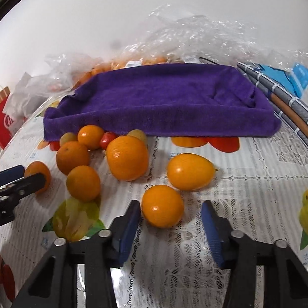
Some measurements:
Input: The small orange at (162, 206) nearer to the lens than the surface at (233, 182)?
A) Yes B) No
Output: A
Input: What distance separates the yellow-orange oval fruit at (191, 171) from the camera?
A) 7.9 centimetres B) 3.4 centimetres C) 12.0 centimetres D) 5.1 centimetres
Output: C
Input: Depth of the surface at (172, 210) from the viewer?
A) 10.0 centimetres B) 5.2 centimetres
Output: A
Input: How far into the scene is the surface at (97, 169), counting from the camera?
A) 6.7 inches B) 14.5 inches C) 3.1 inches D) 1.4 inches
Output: A
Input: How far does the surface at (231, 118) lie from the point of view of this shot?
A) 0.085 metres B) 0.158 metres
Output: B
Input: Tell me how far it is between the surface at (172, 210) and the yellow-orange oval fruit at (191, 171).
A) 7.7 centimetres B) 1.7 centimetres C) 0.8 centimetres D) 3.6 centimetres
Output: D
